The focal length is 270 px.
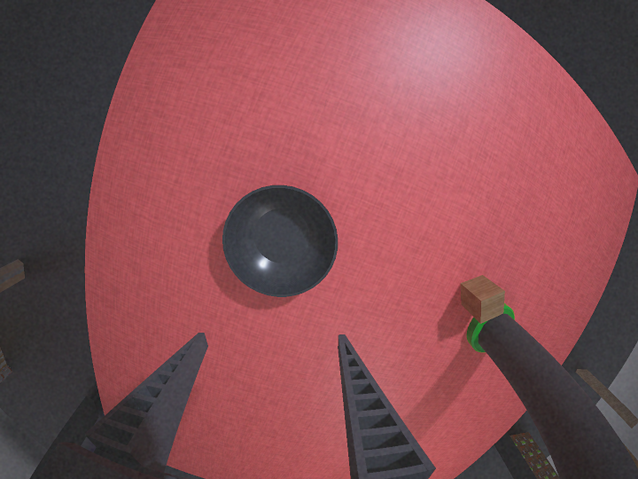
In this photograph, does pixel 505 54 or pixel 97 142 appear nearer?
pixel 505 54

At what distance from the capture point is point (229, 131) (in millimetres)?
282

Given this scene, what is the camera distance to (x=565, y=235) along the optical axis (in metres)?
0.34

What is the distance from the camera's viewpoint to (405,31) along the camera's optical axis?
25.5 cm

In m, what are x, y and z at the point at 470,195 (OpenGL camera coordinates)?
(0.199, 0.057, -0.315)

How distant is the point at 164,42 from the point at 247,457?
0.75 meters

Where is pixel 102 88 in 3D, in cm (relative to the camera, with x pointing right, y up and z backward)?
(-88.6, 61.8, -74.0)

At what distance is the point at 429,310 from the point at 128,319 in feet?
1.50

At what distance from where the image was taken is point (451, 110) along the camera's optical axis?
285 mm

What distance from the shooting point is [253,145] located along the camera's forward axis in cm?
28.8

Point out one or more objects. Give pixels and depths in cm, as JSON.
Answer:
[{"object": "bowl", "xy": [280, 240], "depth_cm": 31.5}, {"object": "block", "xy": [482, 298], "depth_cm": 29.9}]

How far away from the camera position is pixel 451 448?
1.595 feet

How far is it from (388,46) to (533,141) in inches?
9.95

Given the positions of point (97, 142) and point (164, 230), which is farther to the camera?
point (97, 142)

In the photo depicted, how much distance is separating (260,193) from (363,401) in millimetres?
230

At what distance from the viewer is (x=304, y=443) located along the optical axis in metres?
0.43

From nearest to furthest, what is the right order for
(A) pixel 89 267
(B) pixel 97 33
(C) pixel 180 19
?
1. (C) pixel 180 19
2. (A) pixel 89 267
3. (B) pixel 97 33

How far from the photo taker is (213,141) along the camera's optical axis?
283mm
